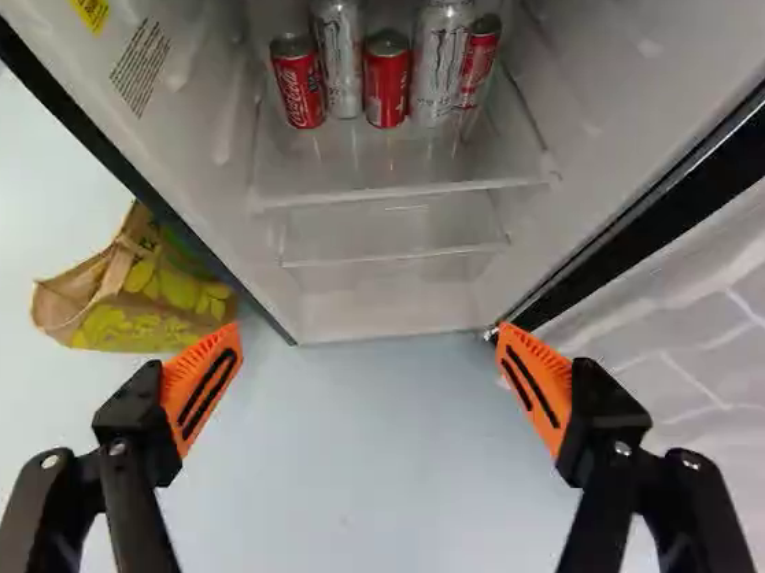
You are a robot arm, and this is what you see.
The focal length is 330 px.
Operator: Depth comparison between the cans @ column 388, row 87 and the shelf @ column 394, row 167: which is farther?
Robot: shelf
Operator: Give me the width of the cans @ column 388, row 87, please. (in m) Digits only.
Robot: 0.054
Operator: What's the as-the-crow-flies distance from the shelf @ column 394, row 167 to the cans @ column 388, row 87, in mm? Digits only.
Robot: 193
